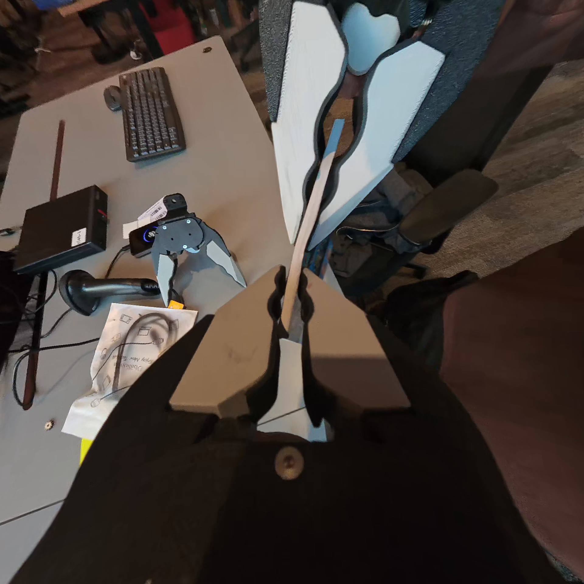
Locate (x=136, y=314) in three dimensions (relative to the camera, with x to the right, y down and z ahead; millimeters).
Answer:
(-283, 42, 446)

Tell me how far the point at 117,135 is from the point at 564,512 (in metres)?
1.102

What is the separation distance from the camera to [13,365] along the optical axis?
0.468 meters

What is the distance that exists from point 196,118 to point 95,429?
0.770 meters

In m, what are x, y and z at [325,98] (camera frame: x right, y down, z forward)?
(0.015, -0.087, 0.109)

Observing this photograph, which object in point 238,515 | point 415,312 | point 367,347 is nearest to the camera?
point 238,515

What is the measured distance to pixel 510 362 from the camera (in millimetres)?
237

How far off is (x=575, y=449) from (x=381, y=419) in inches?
9.36

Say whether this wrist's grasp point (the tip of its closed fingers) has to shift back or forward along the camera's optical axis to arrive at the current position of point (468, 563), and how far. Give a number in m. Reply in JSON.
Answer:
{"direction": "back", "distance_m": 0.114}

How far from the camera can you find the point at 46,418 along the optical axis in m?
0.417

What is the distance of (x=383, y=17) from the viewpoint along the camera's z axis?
10.8cm

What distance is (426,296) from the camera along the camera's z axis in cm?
73.2

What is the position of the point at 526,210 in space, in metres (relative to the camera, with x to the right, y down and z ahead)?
(1.196, -0.416, 1.252)

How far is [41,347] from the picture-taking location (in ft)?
1.556

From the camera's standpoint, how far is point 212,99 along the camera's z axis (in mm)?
716

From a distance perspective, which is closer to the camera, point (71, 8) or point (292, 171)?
point (292, 171)

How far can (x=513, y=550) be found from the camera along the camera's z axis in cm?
4.2

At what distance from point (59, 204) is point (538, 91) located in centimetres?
256.5

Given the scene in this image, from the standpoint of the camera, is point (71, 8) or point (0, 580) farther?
point (71, 8)

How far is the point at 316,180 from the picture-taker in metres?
0.131

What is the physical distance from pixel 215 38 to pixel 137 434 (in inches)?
48.65

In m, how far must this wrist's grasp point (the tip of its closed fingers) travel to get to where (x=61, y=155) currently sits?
0.976

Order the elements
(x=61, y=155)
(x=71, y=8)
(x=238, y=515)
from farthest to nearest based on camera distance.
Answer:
(x=71, y=8) > (x=61, y=155) > (x=238, y=515)

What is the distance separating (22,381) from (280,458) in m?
0.650

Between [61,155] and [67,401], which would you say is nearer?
[67,401]

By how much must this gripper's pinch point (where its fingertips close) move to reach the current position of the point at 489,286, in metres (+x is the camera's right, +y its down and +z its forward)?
(0.245, 0.008, 0.151)

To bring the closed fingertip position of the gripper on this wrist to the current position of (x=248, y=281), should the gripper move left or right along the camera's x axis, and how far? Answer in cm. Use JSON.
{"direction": "left", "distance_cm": 8.2}
